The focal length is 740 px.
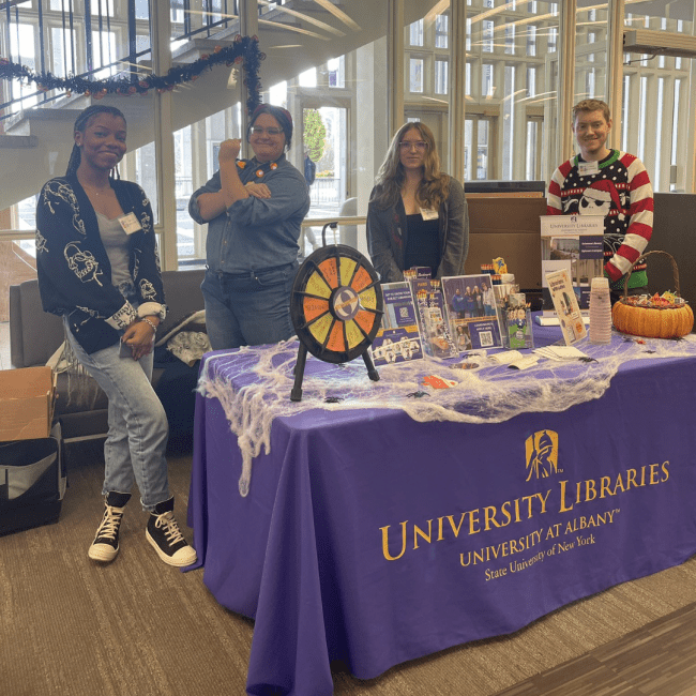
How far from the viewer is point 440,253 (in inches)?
116

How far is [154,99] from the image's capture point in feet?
15.5

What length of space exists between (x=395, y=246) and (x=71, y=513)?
173 centimetres

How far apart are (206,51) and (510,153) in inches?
106

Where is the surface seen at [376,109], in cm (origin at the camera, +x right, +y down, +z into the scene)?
(21, -179, 556)

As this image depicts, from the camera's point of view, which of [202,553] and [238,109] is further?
[238,109]

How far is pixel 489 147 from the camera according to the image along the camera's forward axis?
609cm

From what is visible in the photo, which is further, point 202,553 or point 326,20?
point 326,20

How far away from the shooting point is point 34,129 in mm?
4359

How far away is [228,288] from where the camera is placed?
274 cm

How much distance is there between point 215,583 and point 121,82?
11.2ft

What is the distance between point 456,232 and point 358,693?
1724 mm

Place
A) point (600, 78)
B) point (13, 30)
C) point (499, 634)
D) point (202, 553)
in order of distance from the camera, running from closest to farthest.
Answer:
point (499, 634), point (202, 553), point (13, 30), point (600, 78)

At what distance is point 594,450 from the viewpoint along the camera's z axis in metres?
2.20

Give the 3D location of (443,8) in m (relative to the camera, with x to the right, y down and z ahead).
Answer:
(0.73, -2.60, 5.67)

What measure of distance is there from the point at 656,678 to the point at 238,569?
1.15m

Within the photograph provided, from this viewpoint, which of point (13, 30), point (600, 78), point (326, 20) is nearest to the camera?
point (13, 30)

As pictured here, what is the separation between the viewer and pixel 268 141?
271cm

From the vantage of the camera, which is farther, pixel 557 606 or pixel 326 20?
pixel 326 20

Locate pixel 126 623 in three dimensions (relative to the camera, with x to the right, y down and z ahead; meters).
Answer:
(-0.66, 0.82, 2.21)

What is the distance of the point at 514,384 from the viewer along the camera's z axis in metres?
2.05

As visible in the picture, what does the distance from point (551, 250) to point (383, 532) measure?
132 cm

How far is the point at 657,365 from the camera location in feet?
7.47
